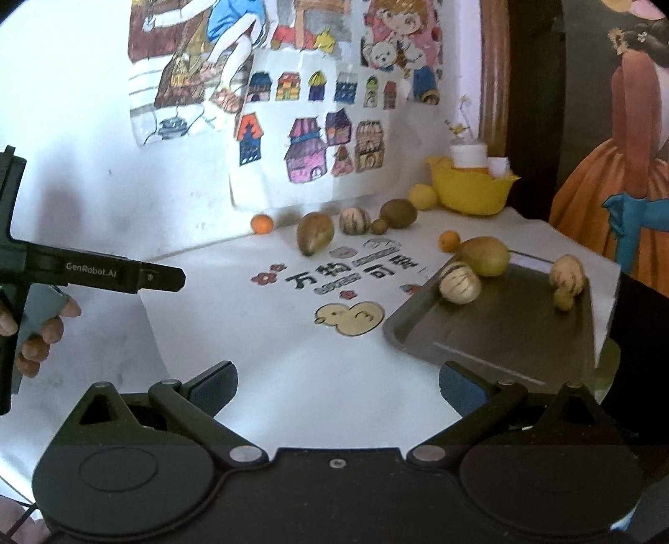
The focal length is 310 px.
**Claim one: the lemon sits left of the brown pointed fruit at pixel (315, 238). Claim two: the lemon sits right of the brown pointed fruit at pixel (315, 238). Which claim is true, the first claim or the second claim?**
the second claim

**Which way would a fan aimed from the lemon at the brown pointed fruit at pixel (315, 238) push the air, left or right as seen by the camera?**
left

**Pushing the tiny green fruit at pixel (379, 226) in a straight line until it touches the green pear-shaped fruit at pixel (485, 255): which way does the tiny green fruit at pixel (379, 226) travel in the camera's view, left or right?**
right

